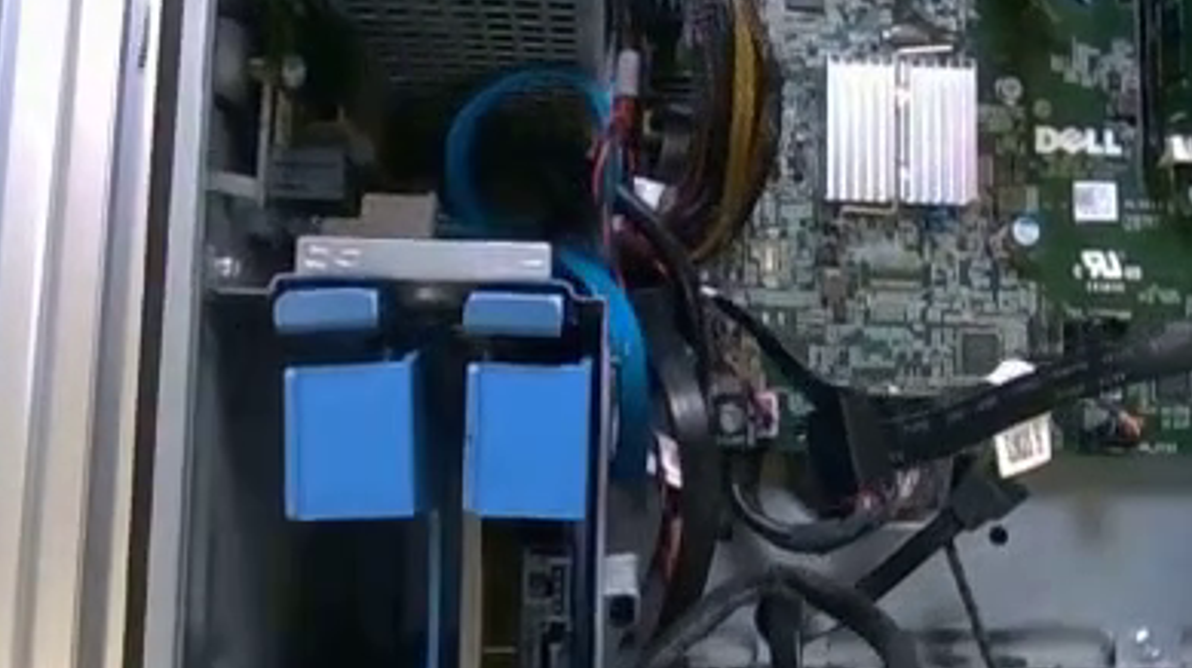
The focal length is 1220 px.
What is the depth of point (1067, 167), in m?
0.355
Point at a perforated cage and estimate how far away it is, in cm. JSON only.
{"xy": [464, 13], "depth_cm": 23.9}
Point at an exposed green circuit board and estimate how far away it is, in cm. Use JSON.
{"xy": [1077, 243], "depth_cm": 35.4}
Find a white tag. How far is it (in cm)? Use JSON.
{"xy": [1021, 445], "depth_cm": 33.6}
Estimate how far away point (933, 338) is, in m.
0.349
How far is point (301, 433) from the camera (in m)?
0.205
